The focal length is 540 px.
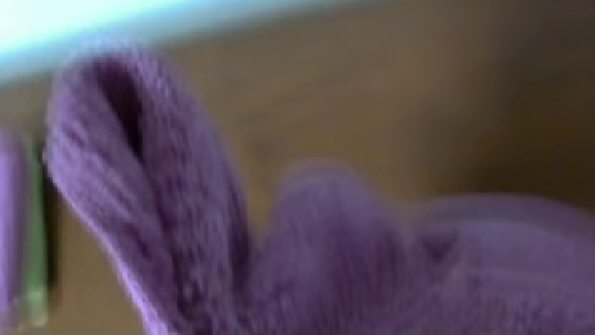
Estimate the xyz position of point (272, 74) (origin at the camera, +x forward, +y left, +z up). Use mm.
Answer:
(378, 19, 63)

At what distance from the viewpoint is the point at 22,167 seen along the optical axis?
435mm

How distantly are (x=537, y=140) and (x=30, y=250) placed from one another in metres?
0.372

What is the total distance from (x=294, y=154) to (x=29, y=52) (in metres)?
0.321

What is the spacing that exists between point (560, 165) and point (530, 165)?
1.3 centimetres

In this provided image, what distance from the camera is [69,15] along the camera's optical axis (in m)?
0.467

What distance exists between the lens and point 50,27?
0.486m

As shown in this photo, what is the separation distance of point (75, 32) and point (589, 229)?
0.429m

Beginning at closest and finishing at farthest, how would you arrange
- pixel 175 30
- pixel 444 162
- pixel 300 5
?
pixel 444 162 < pixel 300 5 < pixel 175 30

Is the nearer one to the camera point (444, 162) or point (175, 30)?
point (444, 162)

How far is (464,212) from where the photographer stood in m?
0.303

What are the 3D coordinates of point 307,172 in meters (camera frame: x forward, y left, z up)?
(0.348, -0.005, -0.004)

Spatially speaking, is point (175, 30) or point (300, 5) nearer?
point (300, 5)

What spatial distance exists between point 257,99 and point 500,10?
0.153 m

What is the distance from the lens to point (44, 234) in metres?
0.436

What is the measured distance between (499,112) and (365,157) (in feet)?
0.244

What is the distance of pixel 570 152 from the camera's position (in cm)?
29.0

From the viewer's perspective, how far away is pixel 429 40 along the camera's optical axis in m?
0.336

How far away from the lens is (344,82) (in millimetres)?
353

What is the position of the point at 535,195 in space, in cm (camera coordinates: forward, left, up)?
(29.1, -11.8, -1.5)

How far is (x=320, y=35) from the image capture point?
0.369 meters

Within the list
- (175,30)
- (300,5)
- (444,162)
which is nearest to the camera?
(444,162)
